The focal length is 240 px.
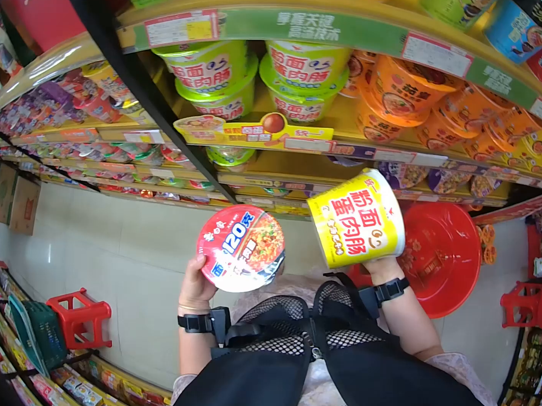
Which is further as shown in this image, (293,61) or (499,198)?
(499,198)

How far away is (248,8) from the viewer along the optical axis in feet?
0.556

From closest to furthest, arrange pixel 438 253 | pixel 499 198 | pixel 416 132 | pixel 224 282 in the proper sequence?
pixel 224 282
pixel 416 132
pixel 499 198
pixel 438 253

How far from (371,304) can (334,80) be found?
1.308 feet

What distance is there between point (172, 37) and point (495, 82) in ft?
1.309

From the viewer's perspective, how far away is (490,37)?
13.7 centimetres

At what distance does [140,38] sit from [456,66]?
37.5 cm

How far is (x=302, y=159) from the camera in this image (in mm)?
656

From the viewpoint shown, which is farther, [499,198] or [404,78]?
[499,198]

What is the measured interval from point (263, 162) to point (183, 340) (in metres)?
0.516

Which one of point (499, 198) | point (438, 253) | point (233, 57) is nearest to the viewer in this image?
point (233, 57)

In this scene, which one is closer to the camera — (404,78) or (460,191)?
(404,78)

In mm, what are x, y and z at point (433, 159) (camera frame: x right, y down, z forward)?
(348, -89, 411)

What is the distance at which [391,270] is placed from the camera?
38.0 centimetres

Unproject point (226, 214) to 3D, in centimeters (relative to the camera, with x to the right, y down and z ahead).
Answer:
(-7.6, 2.1, 39.9)

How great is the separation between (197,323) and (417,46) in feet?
1.673

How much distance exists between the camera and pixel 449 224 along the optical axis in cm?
90.8

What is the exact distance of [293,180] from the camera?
0.687m

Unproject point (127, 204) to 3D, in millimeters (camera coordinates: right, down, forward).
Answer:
(-1091, 35, 1535)

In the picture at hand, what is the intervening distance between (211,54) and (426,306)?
3.727ft

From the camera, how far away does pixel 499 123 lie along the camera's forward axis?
0.870 ft

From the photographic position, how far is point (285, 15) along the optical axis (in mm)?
171

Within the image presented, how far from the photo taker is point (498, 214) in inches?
31.07
